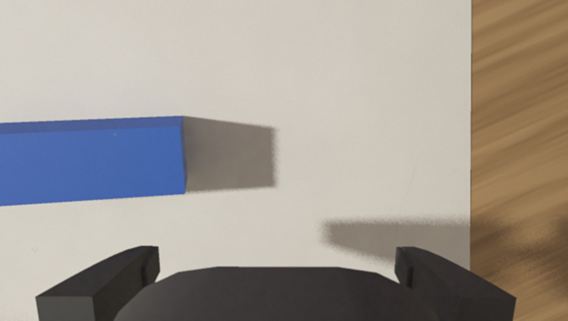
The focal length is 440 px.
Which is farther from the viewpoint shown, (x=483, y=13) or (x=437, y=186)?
(x=437, y=186)

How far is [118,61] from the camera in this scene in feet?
0.596

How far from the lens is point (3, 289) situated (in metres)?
0.202

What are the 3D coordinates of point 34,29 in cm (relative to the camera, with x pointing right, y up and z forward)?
(-9.8, 5.2, 17.3)

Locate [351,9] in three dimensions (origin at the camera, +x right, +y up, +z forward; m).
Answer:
(0.030, 0.066, 0.191)

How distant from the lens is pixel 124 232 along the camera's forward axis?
20.4 centimetres

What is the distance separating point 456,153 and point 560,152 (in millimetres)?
59

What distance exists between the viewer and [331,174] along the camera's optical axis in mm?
212

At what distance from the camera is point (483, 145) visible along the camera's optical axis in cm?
22.1

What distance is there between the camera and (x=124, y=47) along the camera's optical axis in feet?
0.592

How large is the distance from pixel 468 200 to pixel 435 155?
33 mm

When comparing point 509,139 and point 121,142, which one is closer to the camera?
point 121,142

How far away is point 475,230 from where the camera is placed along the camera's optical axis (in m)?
0.236

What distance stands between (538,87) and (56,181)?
22.3 cm

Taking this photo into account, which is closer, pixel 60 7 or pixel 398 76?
pixel 60 7

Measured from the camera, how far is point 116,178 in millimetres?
173

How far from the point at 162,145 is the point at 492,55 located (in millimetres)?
157
